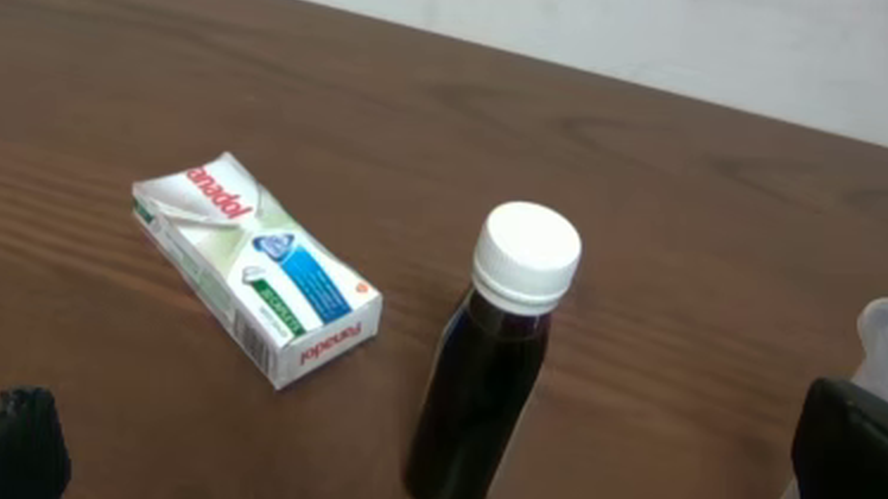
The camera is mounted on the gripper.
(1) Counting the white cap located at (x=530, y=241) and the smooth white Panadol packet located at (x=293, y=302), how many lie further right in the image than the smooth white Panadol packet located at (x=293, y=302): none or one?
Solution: one
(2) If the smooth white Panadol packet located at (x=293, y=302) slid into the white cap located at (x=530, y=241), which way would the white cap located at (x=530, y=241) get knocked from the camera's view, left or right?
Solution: right
